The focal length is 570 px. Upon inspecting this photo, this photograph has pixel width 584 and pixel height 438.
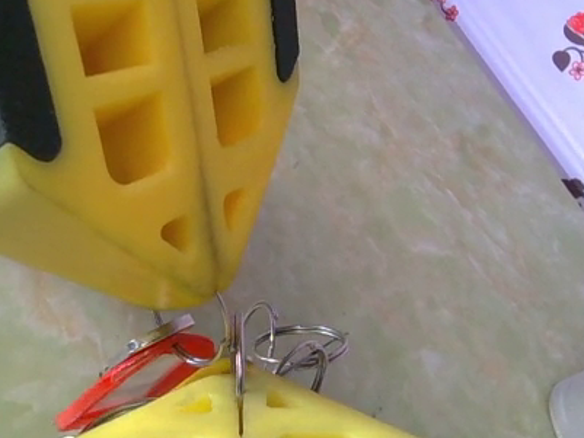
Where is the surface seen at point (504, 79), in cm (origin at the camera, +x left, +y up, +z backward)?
(-26.3, 17.5, -72.7)

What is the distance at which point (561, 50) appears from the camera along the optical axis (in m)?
0.67

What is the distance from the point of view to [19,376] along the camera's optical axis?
27.0 centimetres

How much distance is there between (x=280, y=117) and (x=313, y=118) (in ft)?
1.37

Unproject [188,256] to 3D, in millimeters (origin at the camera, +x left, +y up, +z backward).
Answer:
(14, -5, -78)

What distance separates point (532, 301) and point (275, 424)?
0.47 m

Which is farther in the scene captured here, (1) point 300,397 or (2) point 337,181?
(2) point 337,181

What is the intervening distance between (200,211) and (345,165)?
1.352ft

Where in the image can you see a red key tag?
(131,380)

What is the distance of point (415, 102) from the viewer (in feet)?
1.95

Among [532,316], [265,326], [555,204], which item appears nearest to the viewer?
[265,326]

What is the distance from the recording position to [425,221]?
49.3 cm

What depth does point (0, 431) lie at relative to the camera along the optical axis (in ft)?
0.83

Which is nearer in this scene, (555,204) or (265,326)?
(265,326)

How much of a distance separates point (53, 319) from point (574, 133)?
0.59m

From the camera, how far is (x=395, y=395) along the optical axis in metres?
0.38

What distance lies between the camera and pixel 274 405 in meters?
0.08

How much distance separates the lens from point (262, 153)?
0.287 ft
